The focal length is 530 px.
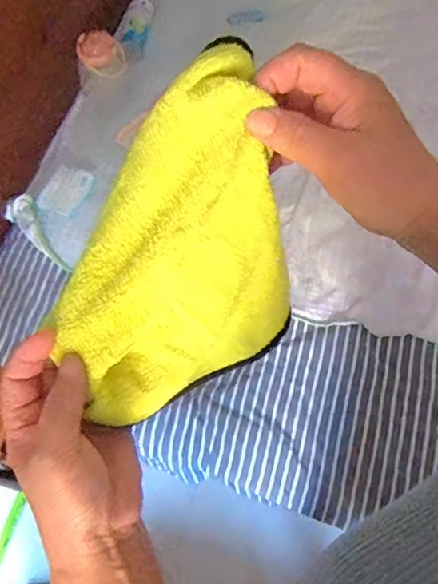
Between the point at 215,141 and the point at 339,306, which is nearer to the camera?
the point at 215,141

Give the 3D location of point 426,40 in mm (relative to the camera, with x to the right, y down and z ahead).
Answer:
(509, -618, 1316)

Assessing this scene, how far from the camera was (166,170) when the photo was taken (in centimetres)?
31.0

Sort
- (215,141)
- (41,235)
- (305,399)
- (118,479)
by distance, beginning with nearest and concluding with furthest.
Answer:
(215,141), (118,479), (305,399), (41,235)

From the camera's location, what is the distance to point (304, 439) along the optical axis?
92.2 cm

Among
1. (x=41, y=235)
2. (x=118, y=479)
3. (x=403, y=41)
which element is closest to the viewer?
(x=118, y=479)

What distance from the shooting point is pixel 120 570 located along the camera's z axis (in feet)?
1.019

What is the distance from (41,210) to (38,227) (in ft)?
0.152

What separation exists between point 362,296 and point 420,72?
676mm

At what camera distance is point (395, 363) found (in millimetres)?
975

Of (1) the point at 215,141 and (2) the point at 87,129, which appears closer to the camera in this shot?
(1) the point at 215,141

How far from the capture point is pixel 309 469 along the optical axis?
913 mm

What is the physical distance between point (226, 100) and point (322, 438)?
0.750 meters

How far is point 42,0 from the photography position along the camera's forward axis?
142.9 centimetres

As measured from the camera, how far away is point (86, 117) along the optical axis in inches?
53.14

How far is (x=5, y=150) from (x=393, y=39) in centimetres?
101.4

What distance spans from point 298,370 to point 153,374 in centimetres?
66.4

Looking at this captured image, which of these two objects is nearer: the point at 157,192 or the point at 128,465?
the point at 157,192

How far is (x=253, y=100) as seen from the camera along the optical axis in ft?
0.973

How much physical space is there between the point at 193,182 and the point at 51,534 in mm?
222

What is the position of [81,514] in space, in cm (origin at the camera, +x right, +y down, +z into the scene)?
(-7.9, 12.8, 29.9)

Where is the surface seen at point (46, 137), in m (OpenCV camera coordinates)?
(-0.477, -0.430, 1.470)

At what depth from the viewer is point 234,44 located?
0.305 metres
